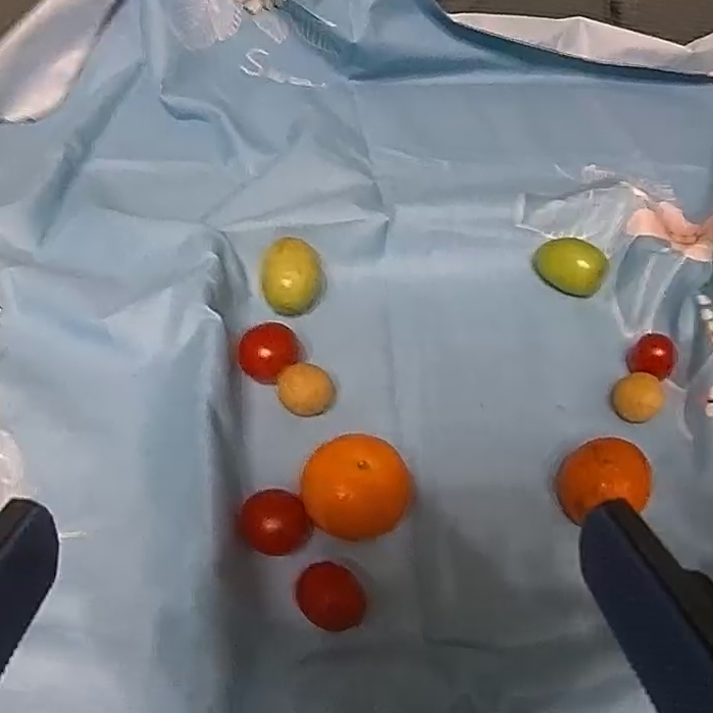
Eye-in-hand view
Which appears later when sweeping across the photo from left to right, the green fruit at pixel (x=564, y=261) or the red tomato at pixel (x=274, y=523)?
Answer:
the green fruit
If this photo were mirrored left-to-right, would the green fruit at pixel (x=564, y=261) appear on the right or left of the red tomato at pixel (x=274, y=523)?
Answer:
left
If a cord tied at the lens exactly reached the green fruit at pixel (x=564, y=261), would it be too short for the red tomato at pixel (x=274, y=523)?
Answer:
no
